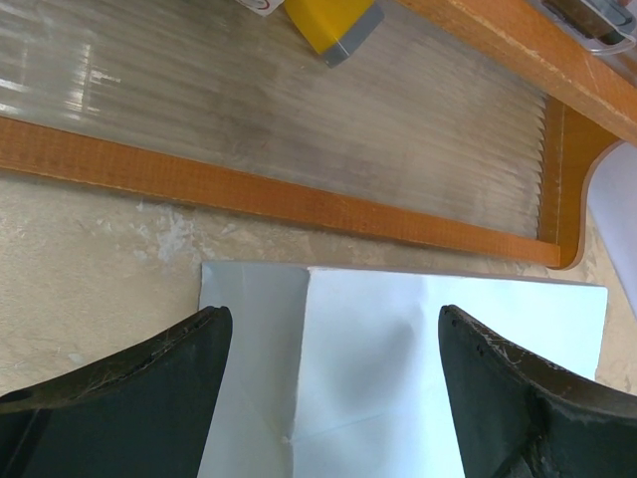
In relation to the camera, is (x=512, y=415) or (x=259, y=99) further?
(x=259, y=99)

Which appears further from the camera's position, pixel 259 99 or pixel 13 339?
pixel 259 99

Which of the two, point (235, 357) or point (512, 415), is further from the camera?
point (235, 357)

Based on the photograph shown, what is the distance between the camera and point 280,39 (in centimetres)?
25.7

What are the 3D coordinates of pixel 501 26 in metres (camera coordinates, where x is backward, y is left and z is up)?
(-0.114, -0.050, 0.059)

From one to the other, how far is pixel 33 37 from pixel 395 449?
0.228 m

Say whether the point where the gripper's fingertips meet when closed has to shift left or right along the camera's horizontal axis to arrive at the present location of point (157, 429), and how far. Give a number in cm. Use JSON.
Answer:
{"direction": "left", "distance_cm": 4.0}

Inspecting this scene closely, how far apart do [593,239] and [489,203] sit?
0.191m

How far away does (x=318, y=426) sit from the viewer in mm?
139

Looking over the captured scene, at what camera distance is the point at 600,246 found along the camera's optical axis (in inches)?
18.08

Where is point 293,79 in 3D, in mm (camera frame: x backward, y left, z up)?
(-261, 15, 96)

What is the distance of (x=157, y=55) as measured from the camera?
0.221 meters

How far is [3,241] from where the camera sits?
0.620 feet

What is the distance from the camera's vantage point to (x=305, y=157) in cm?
26.3

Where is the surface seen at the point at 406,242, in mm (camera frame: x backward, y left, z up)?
(-305, -64, -3)

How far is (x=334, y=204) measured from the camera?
0.249 m

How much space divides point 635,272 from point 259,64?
1.633 ft

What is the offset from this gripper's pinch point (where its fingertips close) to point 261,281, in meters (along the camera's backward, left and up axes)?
(-0.017, 0.027, 0.009)

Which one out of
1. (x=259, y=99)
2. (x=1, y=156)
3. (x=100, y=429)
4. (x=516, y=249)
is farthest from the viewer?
(x=516, y=249)

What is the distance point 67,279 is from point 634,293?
0.590 m

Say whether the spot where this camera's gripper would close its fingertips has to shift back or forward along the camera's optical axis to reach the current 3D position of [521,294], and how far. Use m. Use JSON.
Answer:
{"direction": "forward", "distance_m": 0.042}

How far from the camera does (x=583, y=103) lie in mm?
143

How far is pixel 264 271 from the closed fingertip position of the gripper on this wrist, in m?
0.033

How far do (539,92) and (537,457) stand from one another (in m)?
0.411

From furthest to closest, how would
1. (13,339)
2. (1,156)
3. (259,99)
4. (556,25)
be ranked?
(259,99) → (13,339) → (1,156) → (556,25)

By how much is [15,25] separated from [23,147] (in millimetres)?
61

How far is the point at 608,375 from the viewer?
1.507 ft
